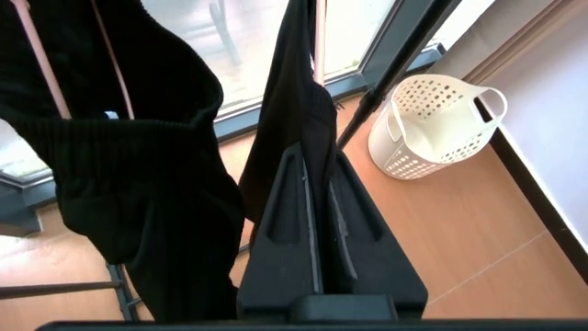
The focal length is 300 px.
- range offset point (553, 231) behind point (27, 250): 0.34 metres
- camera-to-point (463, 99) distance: 1.38 metres
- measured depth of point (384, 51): 1.38 metres
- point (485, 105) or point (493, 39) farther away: Point (485, 105)
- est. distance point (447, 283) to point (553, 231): 0.66 metres
